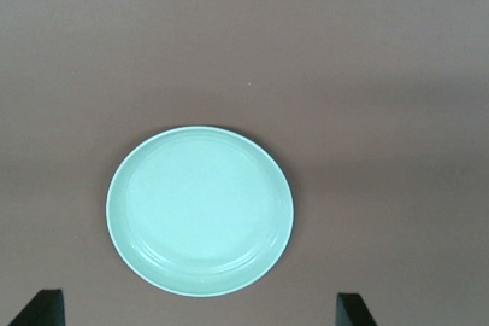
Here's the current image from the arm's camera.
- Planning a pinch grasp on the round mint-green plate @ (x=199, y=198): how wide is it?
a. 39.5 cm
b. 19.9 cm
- b
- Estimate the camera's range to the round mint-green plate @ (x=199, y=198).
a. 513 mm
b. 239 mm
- a
